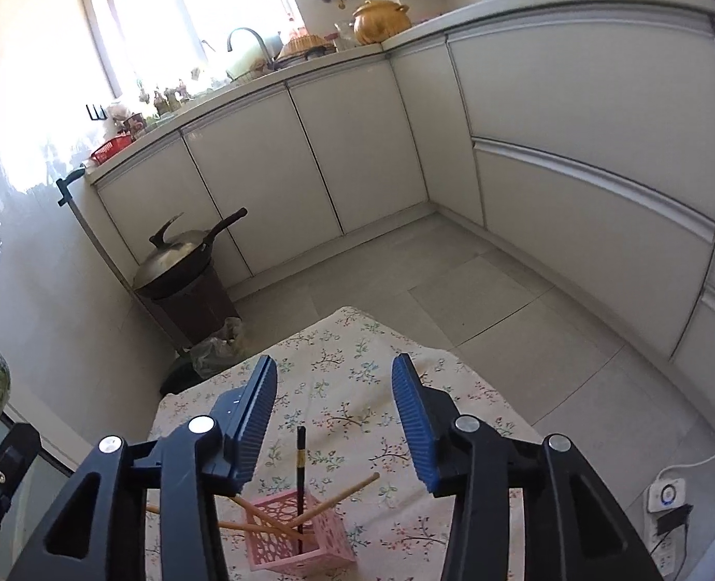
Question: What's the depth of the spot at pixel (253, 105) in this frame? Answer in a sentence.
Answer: The depth of the spot at pixel (253, 105) is 92.6 centimetres.

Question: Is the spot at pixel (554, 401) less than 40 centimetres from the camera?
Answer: No.

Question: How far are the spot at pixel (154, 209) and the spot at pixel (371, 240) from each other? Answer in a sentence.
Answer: In the real scene, the spot at pixel (154, 209) and the spot at pixel (371, 240) are separated by 89.7 centimetres, point to point.

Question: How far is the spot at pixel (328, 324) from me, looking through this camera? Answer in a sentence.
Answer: From where the picture was taken, the spot at pixel (328, 324) is about 58.6 centimetres away.

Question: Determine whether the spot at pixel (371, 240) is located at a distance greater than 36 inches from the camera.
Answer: Yes.

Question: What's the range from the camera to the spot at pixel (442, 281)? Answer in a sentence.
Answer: The z-distance from the camera to the spot at pixel (442, 281) is 102.4 centimetres.

